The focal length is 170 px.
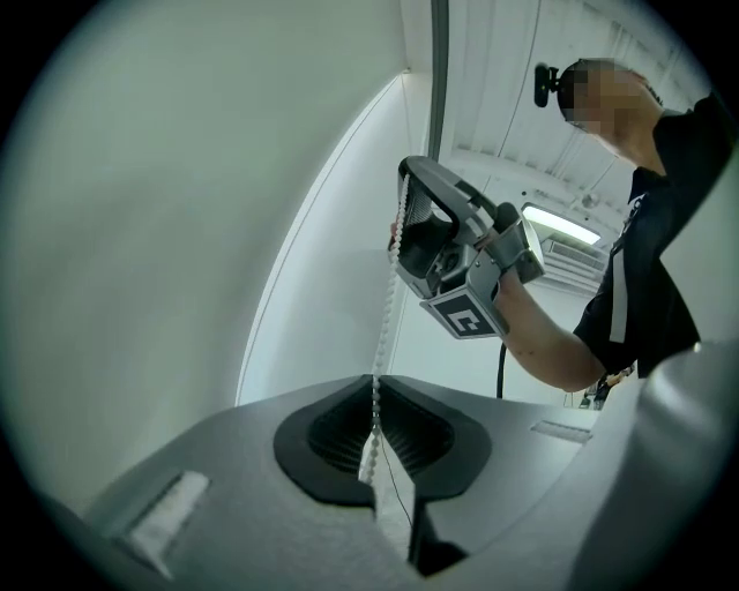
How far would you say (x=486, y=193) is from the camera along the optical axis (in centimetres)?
160.5

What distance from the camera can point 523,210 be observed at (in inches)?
52.28

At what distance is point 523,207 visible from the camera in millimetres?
1314

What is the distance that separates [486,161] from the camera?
119.9 centimetres

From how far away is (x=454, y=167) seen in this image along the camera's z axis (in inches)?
52.22
